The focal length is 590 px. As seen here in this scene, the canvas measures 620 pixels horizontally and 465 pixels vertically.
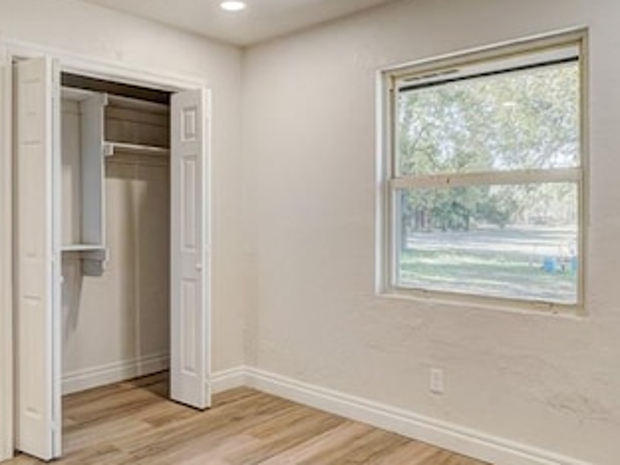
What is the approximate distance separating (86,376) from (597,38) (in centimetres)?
375

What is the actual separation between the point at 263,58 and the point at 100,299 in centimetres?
214

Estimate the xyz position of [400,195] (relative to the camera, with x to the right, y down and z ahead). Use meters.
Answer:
(0.52, -0.22, 3.60)

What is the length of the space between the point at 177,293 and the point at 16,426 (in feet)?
4.18

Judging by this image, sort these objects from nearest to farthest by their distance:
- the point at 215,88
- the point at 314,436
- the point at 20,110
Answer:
1. the point at 20,110
2. the point at 314,436
3. the point at 215,88

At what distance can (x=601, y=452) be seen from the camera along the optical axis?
284cm

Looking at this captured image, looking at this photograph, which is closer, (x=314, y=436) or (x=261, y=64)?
(x=314, y=436)

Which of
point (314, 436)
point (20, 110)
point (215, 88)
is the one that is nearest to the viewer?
point (20, 110)

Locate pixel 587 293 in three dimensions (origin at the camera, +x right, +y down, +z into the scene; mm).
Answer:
(1254, 277, 2875)

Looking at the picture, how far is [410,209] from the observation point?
358cm

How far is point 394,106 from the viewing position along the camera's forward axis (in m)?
3.62

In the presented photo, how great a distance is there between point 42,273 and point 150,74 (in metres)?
1.43

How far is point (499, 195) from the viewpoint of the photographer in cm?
321

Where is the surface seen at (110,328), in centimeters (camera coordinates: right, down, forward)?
(-153, 73, 432)

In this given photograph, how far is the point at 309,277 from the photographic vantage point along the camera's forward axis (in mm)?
3925

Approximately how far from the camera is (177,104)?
3.76 metres

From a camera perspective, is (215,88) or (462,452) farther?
(215,88)

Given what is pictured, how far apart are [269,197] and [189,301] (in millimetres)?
921

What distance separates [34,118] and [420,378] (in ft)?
8.27

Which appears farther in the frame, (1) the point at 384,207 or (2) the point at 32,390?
(1) the point at 384,207

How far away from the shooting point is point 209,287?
3.79 metres

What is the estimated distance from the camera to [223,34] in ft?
12.9

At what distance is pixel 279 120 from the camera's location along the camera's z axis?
13.3 ft
